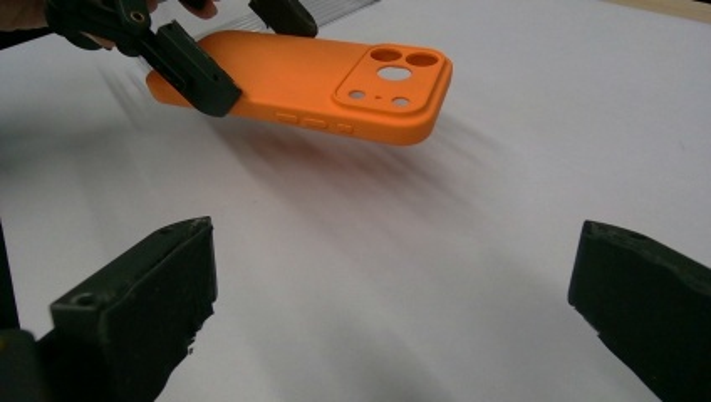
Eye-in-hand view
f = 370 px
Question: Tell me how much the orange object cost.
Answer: I can't tell its price from the photo.

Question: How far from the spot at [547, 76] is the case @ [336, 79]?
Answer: About 182 millimeters.

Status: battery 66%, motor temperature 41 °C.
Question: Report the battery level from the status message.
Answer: The battery level is 66%.

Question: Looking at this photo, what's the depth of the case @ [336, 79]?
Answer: About 180 millimeters.

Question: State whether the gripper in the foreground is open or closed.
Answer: wide open

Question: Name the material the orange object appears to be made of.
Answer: It seems to be made of silicone or soft plastic.

